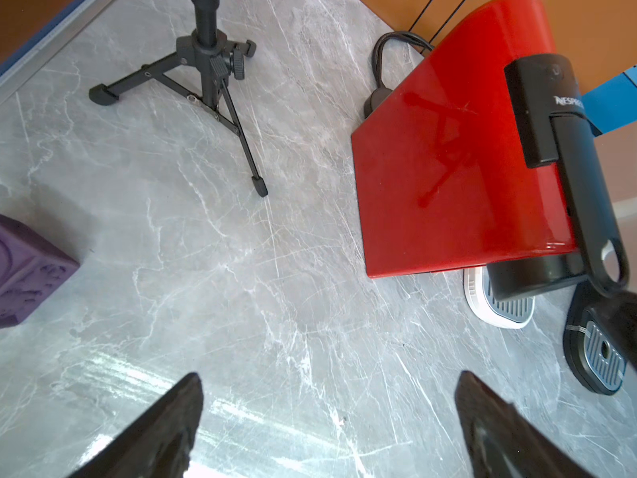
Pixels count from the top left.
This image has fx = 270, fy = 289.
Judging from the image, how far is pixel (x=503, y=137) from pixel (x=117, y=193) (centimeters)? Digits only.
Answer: 31.9
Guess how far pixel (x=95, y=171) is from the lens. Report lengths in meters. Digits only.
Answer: 0.250
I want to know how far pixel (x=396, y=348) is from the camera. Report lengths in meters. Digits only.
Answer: 0.314
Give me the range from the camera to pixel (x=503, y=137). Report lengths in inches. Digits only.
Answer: 7.0
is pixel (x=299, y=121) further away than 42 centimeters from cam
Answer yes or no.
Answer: No
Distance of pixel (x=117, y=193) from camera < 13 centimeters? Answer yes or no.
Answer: No
